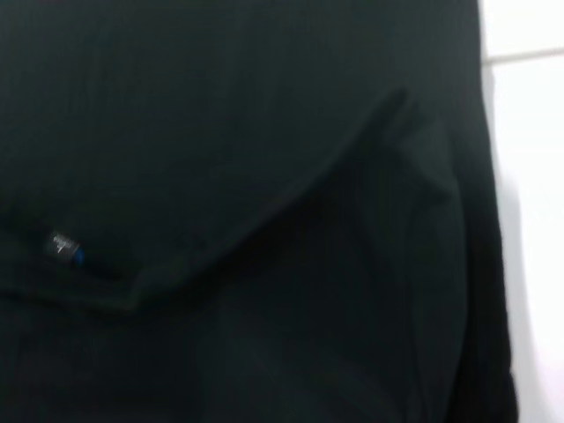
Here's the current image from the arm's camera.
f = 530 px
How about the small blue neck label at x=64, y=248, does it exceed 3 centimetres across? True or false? False
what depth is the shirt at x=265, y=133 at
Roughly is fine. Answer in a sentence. The shirt at x=265, y=133 is at a depth of 32 centimetres.
